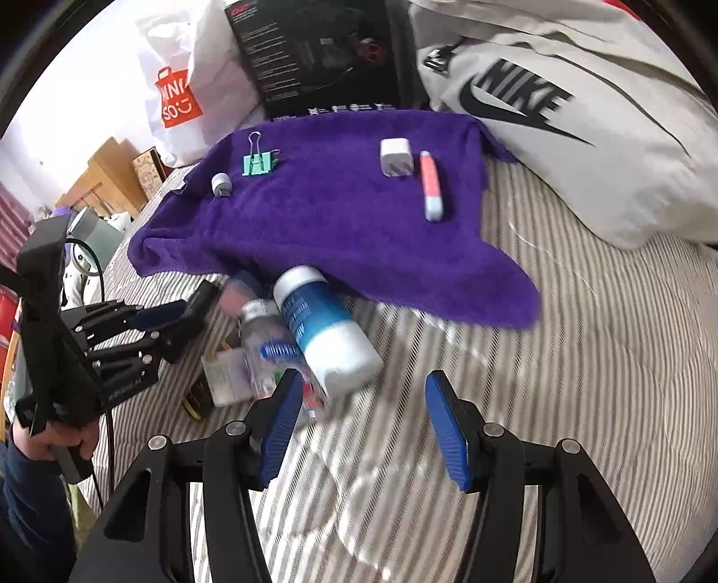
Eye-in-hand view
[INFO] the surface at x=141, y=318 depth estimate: 17.2cm
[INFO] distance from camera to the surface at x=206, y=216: 26.4cm
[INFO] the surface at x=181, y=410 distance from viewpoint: 16.8cm
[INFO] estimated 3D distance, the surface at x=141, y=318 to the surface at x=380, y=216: 21.5cm
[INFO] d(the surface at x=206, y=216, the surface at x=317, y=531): 31.3cm
